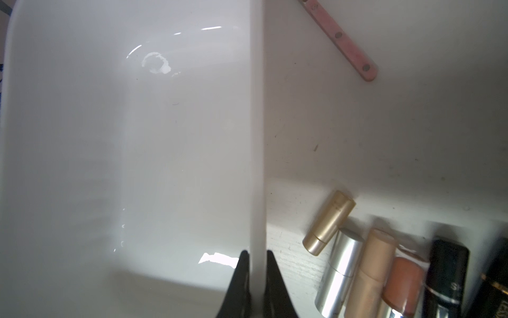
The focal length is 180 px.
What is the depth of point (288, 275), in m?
0.203
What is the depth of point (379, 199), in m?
0.168
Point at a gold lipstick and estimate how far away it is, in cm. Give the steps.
Pixel: (328, 221)
Opposite edges: (307, 250), (346, 193)
Size in the image = sqrt((346 - 307)**2 + (250 - 193)**2) = 69 px
Physical size ~ 6.5 cm
Distance = focal length * physical size / size in the image = 180 * 6.5 / 69 = 17.0 cm
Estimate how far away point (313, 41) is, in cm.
20.9
